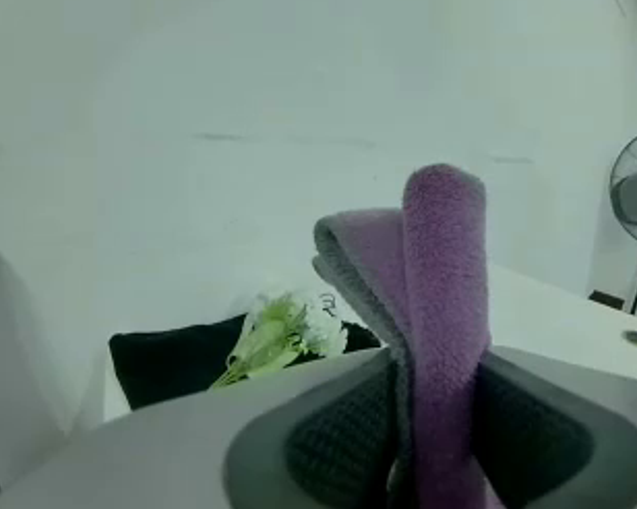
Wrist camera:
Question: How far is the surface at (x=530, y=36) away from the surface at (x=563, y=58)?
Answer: 0.274 meters

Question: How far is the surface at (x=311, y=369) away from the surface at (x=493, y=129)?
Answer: 0.841 meters

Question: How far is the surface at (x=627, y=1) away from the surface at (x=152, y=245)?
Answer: 2.514 meters

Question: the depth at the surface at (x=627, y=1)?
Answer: 0.854 meters

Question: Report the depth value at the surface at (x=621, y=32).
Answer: 0.937 meters

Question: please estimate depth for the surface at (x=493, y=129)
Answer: 0.699 meters

